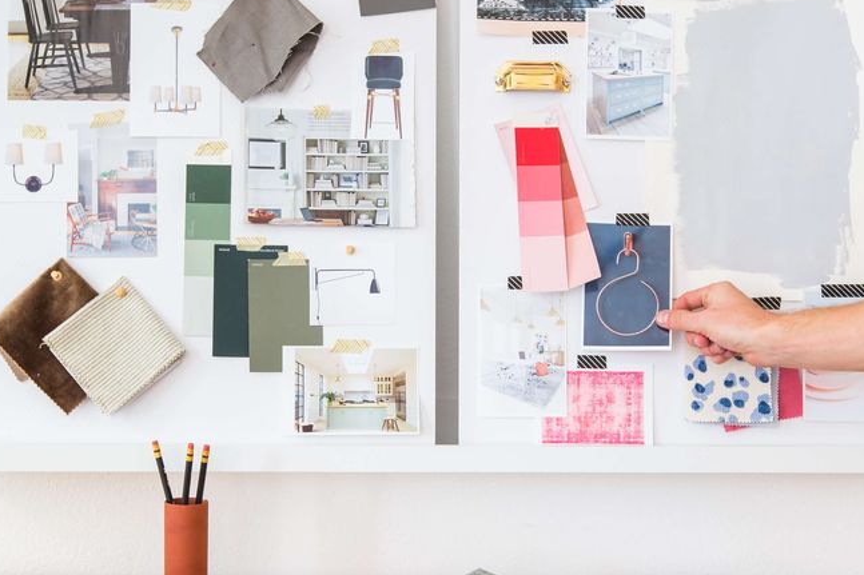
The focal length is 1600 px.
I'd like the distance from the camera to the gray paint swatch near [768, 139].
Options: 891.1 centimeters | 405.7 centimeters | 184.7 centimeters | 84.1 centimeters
184.7 centimeters
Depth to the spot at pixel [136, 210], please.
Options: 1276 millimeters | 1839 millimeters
1839 millimeters
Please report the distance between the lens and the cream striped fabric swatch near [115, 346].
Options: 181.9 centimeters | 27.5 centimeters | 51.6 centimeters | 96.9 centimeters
181.9 centimeters
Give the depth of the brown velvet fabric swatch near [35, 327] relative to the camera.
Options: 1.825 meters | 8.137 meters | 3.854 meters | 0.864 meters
1.825 meters
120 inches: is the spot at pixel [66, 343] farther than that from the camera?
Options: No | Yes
No
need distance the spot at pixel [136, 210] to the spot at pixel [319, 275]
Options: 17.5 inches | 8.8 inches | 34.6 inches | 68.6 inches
8.8 inches
